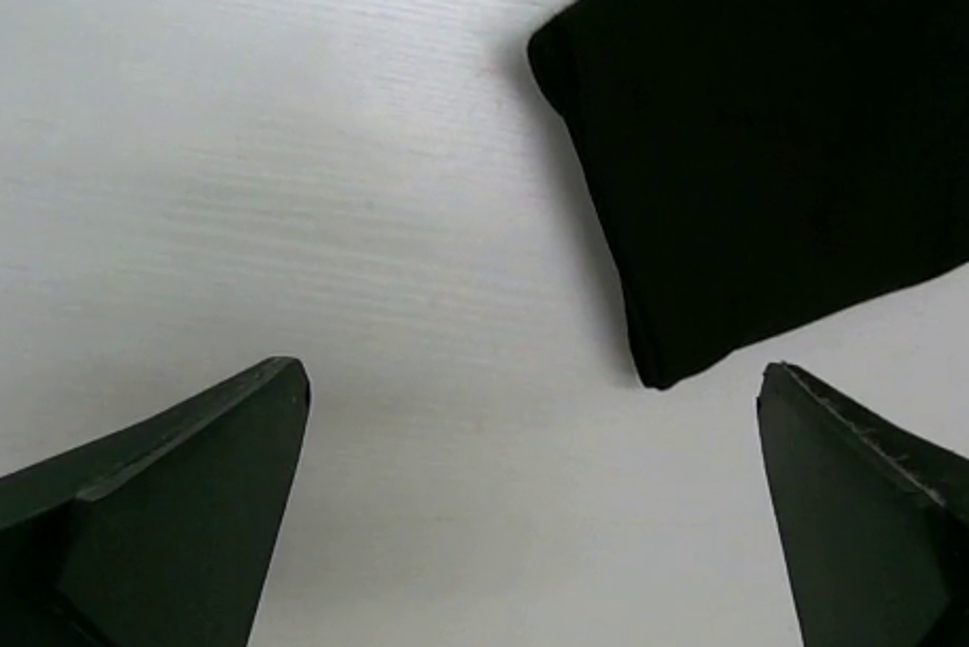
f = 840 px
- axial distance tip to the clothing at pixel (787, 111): 160 mm
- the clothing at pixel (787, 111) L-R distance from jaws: Right by 87 mm
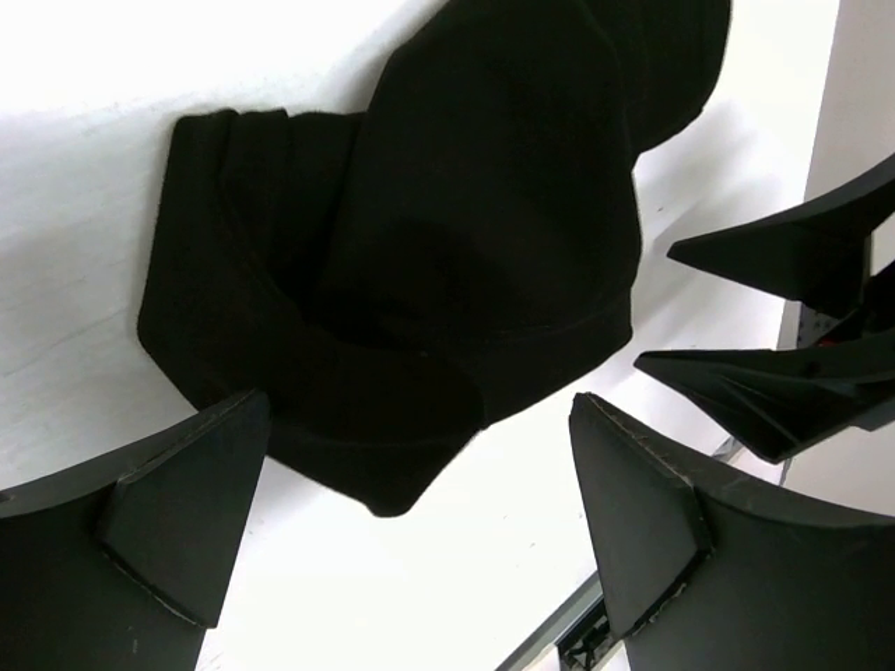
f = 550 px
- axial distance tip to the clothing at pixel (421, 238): 66 mm
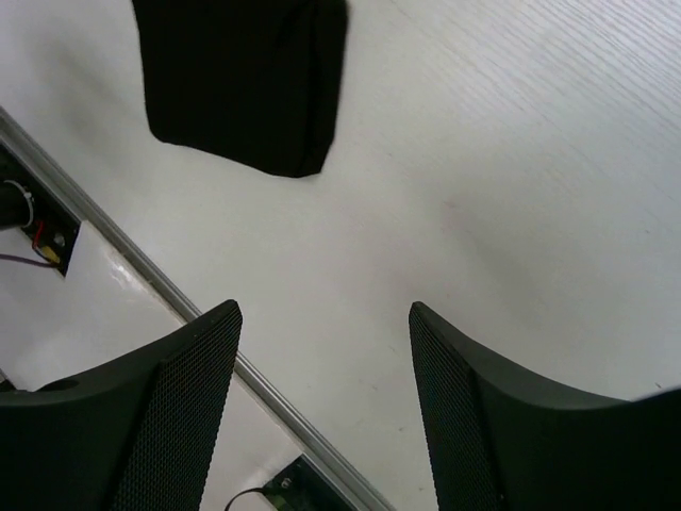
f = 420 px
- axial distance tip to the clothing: 266 mm
